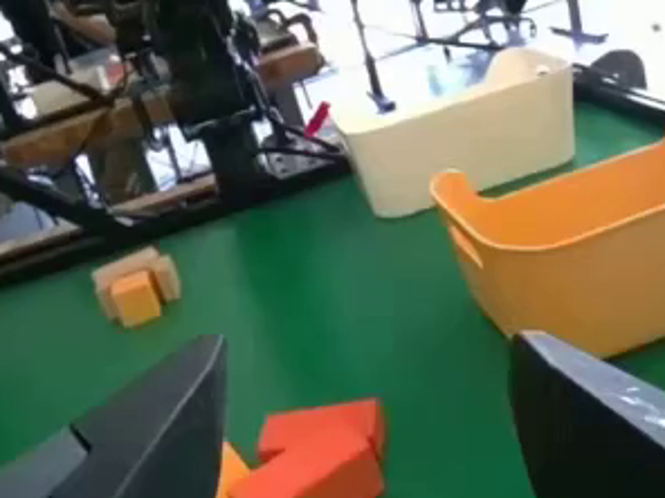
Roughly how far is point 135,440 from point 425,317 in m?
0.388

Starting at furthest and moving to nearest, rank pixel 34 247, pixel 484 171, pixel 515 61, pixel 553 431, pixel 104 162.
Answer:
pixel 104 162
pixel 34 247
pixel 515 61
pixel 484 171
pixel 553 431

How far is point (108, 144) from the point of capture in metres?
1.686

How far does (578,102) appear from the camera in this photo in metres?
0.752

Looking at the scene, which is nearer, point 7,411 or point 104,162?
point 7,411

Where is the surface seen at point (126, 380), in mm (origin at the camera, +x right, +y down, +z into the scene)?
(-138, 88, 485)

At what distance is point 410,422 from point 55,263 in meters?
0.491

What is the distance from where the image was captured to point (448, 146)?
0.577 meters

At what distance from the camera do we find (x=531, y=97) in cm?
57.0

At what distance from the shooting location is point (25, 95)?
6.036ft

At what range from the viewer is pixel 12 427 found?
18.47 inches

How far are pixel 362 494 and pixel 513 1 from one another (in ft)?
12.721

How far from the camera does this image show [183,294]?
589mm

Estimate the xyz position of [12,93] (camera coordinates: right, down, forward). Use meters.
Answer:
(-0.820, -0.400, 1.838)

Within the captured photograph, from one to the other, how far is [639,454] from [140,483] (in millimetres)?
50

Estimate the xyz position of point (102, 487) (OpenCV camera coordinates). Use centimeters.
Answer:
(-2.0, 2.1, 6.3)

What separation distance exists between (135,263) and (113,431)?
0.585m

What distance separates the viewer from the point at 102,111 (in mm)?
1687

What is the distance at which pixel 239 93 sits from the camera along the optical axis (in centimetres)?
69.5

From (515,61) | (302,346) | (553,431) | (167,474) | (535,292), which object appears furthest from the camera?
(515,61)

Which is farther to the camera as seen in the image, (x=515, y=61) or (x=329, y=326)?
(x=515, y=61)

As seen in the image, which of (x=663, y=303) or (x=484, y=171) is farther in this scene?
(x=484, y=171)

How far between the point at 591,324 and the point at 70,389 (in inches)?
13.48
